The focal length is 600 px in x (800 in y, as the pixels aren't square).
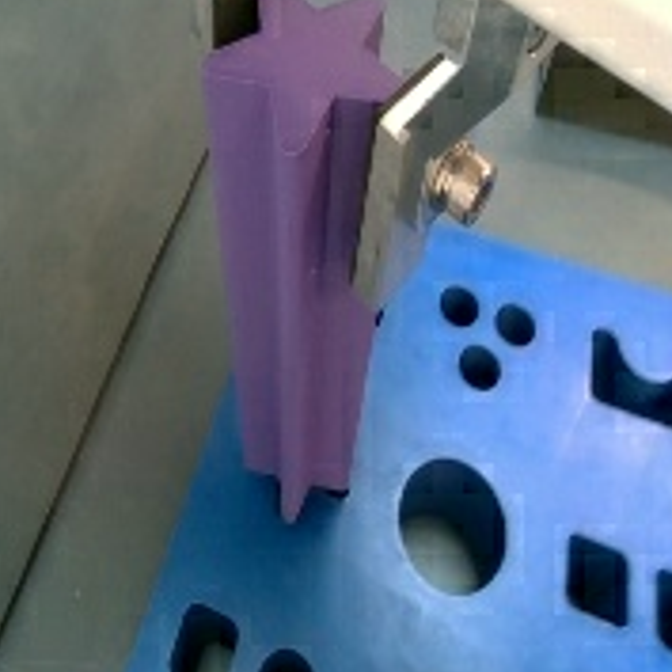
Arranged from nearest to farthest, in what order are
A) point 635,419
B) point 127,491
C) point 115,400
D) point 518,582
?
point 518,582 < point 635,419 < point 127,491 < point 115,400

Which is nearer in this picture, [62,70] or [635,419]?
[635,419]

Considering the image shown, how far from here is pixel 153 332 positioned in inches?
13.43

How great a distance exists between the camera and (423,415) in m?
0.27

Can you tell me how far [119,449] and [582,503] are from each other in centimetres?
22.3

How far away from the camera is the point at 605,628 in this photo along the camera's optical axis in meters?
0.24

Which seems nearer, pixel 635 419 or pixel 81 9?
pixel 635 419

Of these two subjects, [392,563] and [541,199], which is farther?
[541,199]

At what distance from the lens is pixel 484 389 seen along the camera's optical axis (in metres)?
0.30

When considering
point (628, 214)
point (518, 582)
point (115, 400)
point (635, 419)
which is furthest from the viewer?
point (628, 214)

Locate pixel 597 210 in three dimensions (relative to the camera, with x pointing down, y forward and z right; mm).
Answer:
(-60, 394, 165)

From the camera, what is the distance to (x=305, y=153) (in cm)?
12.0

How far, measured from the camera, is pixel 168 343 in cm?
33.8

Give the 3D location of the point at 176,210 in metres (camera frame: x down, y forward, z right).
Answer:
(-0.060, 0.372, -0.102)

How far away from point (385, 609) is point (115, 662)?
0.13 meters

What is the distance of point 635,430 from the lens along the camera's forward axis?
0.27 metres

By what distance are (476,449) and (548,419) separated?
0.04 metres

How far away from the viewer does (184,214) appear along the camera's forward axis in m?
0.38

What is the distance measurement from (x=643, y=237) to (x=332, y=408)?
279 mm

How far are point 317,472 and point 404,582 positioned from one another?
5.2cm

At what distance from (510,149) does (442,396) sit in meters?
0.19

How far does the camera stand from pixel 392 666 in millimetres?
227

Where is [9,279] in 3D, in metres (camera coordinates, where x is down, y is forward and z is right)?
(-0.022, 0.285, -0.166)
